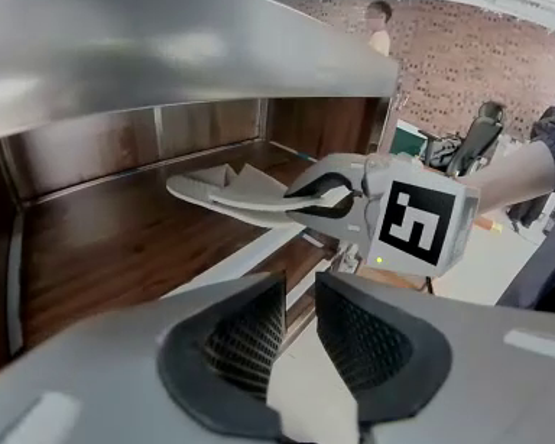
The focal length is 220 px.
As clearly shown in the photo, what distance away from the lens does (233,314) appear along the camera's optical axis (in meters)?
0.084

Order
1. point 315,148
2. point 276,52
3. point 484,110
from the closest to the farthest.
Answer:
point 276,52 → point 315,148 → point 484,110

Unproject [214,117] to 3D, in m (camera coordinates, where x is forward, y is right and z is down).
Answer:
(0.579, -0.191, -0.294)

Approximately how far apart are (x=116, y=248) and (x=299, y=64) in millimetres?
361

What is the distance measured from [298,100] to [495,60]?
10.857ft

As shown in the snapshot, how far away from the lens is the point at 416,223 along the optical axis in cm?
14.0

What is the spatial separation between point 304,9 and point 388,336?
4.596 m

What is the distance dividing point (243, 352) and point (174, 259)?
10.14 inches

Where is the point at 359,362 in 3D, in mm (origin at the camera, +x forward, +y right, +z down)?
(91, 34, 65)

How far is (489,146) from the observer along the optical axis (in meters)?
1.304

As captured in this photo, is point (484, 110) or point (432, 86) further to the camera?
point (432, 86)

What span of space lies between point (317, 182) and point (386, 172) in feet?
0.315

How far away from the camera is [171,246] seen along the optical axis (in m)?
0.330

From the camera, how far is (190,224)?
0.371 metres

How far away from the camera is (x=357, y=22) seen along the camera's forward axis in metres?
2.329

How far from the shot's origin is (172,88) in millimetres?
105

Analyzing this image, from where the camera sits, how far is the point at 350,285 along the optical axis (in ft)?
0.320

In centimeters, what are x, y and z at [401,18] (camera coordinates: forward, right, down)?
(192.6, 173.7, -285.1)

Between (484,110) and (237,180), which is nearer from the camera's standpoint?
(237,180)

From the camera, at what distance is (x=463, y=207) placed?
0.382 ft

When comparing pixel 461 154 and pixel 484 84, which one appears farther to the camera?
pixel 484 84

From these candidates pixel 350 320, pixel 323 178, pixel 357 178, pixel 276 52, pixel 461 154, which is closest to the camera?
pixel 350 320

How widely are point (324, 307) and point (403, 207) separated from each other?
0.095 m
